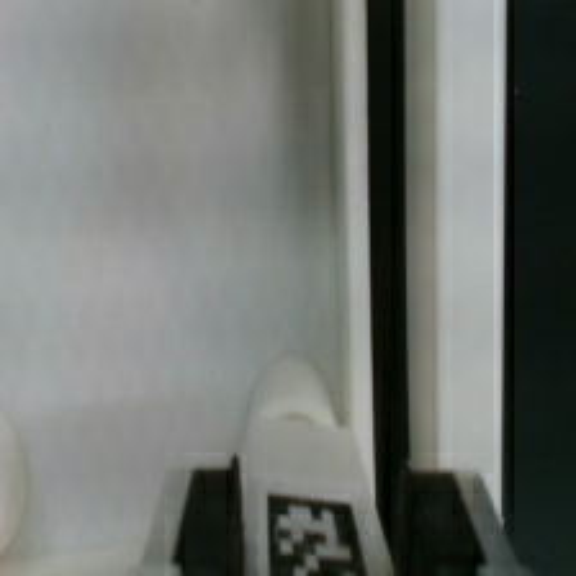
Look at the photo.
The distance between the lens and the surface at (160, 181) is 14.1 cm.
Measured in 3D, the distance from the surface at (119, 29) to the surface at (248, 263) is 6.1 cm.
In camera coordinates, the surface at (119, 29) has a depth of 13.6 cm.
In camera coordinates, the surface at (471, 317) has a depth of 12.3 cm.
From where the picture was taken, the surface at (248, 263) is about 14.5 cm away.
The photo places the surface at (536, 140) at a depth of 14.6 cm.
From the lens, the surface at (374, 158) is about 13.8 cm away.
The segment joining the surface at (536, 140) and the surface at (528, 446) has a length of 6.5 cm.
